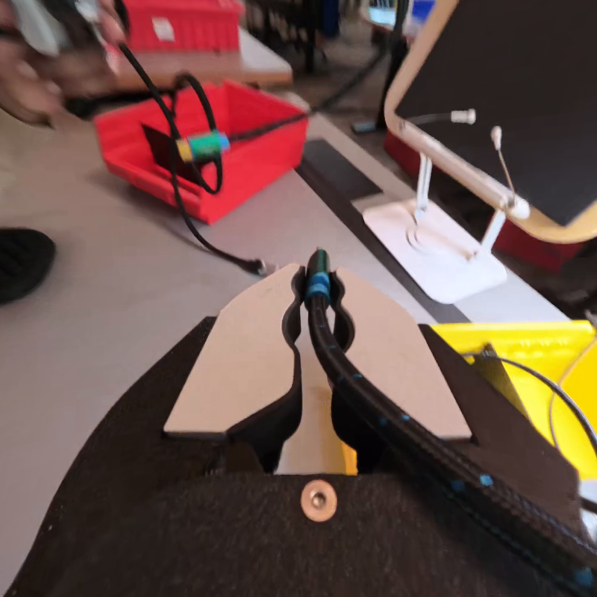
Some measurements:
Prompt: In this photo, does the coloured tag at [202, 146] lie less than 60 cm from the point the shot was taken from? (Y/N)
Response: Y.

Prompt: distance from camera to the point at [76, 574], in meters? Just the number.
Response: 0.045

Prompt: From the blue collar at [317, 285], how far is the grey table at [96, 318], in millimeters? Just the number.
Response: 359

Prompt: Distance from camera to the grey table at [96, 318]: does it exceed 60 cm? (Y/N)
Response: N.

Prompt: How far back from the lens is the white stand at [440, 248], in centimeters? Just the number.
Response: 48.4

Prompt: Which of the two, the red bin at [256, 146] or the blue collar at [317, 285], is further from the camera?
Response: red bin

